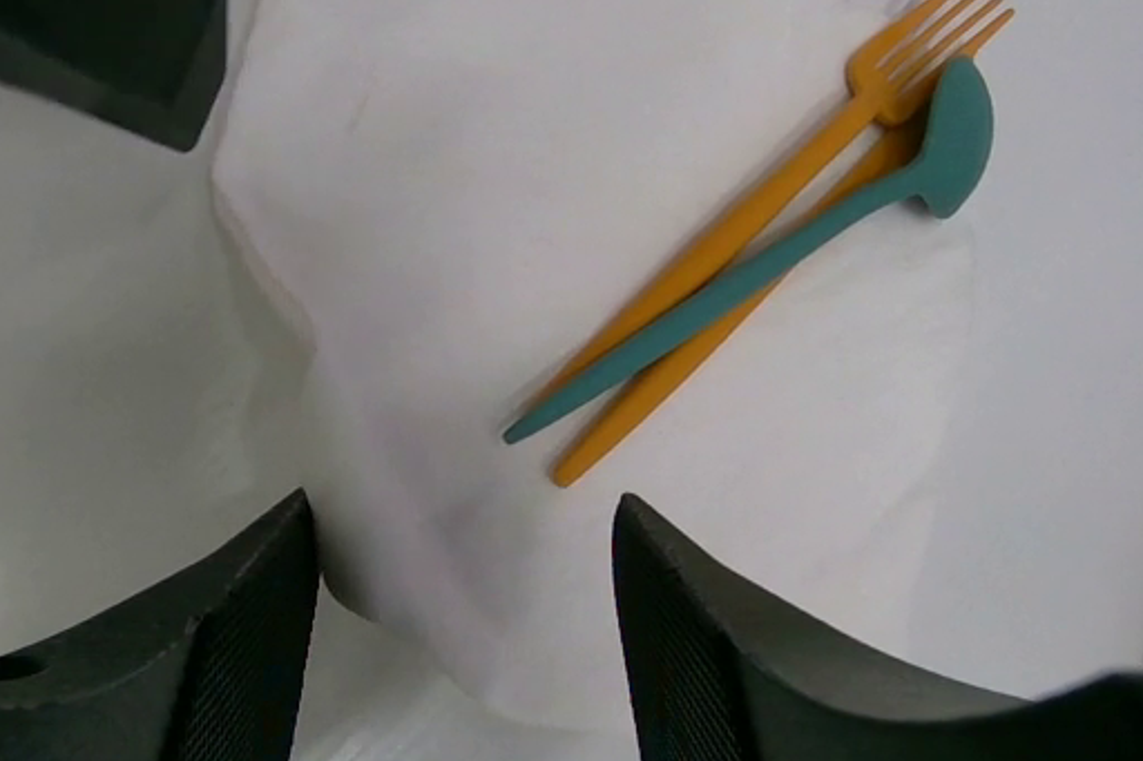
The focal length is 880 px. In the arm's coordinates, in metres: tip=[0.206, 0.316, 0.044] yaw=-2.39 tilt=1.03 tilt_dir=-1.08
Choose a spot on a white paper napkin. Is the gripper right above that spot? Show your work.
White paper napkin: at (510, 81)
Where the gripper would land: (407, 516)
Error right in the image ≈ 0.020 m
Error up in the image ≈ 0.095 m
Image right, in the arm's axes = (cos(yaw), sin(yaw)) = (cos(-2.39), sin(-2.39)) = (-0.731, -0.683)
Image up, in the arm's axes = (-sin(yaw), cos(yaw)) = (0.683, -0.731)
Move = error right * image right + error up * image up = 0.020 * (-0.731, -0.683) + 0.095 * (0.683, -0.731) = (0.050, -0.083) m
Target = tip + move = (0.206, 0.316) + (0.050, -0.083) = (0.256, 0.233) m
Distance to move = sqrt(0.050^2 + (-0.083)^2) = 0.097 m
Lined up (within 0.02 m)? 0.097 >= 0.02, so no
